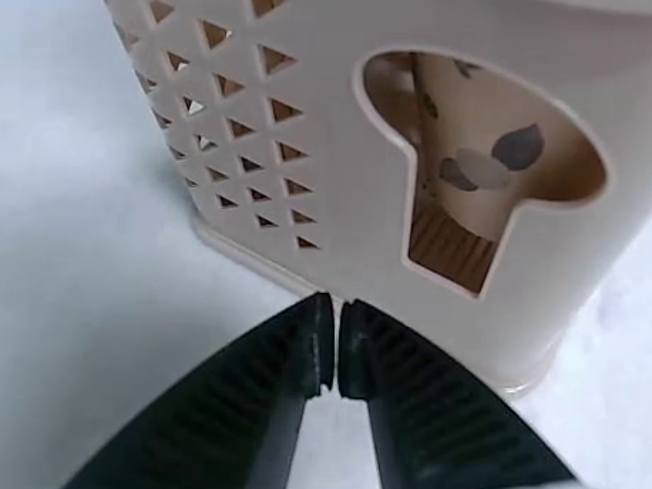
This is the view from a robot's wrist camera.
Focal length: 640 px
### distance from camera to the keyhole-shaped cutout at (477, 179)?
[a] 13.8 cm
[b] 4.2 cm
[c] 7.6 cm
[a] 13.8 cm

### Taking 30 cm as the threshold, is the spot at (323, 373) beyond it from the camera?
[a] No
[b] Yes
[a] No

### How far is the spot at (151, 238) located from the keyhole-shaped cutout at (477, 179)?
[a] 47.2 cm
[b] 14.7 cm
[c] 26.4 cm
[b] 14.7 cm

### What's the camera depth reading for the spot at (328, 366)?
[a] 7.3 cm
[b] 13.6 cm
[b] 13.6 cm

